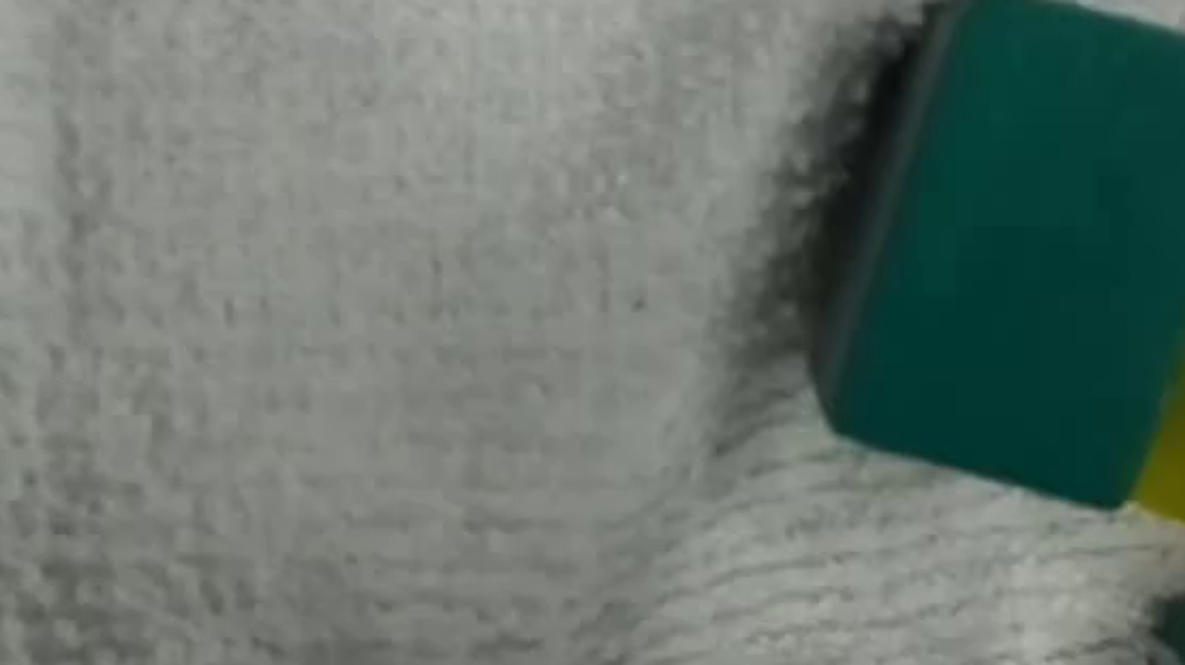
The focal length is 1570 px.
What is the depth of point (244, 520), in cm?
16.1
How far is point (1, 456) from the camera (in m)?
0.15
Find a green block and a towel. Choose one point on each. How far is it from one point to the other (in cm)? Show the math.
Green block: pixel (1076, 135), depth: about 14.2 cm
Towel: pixel (116, 157), depth: about 15.0 cm
Difference in the image plane: about 8.9 cm
Depth difference = 15.0 - 14.2 = 0.8 cm
Distance = sqrt(difference in the image plane^2 + depth difference^2) = sqrt(8.9^2 + 0.8^2) = 8.9 cm
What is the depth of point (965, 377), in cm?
15.0
